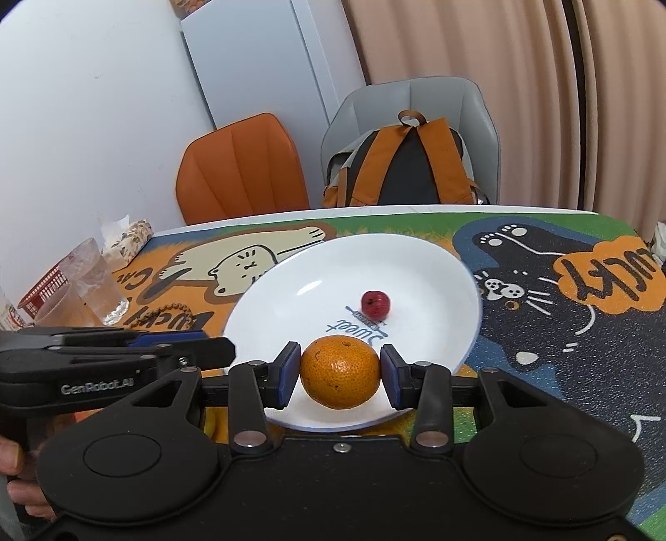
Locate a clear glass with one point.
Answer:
(94, 283)

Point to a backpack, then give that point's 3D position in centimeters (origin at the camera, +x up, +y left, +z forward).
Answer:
(406, 167), at (23.0, -13.8, 62.8)

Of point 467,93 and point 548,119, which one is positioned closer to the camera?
point 467,93

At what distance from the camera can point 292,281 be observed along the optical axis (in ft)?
0.99

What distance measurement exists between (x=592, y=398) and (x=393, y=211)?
1.130 feet

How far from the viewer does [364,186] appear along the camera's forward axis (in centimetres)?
65.5

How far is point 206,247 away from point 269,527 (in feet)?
1.73

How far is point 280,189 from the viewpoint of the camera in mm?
1029

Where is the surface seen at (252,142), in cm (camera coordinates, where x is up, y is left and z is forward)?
(46.4, 31.4, 98.9)

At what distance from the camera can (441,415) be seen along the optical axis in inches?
2.61

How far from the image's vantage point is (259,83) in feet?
3.06

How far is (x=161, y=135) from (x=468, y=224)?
1.07m

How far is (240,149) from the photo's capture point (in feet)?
3.32

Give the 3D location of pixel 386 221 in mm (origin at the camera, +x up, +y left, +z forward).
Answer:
(71, -59, 409)

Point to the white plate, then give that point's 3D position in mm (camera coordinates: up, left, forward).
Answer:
(291, 291), at (-17, 48, 298)

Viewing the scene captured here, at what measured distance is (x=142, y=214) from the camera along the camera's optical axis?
2.874 ft

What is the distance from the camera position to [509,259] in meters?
0.29

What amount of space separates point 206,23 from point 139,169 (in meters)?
0.62

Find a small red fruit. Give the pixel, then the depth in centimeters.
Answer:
(376, 304), 24.9 centimeters

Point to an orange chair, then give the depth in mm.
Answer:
[242,167], 1035 mm

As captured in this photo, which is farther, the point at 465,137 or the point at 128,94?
the point at 128,94

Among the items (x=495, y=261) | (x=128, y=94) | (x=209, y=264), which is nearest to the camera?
(x=495, y=261)

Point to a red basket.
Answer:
[42,287]
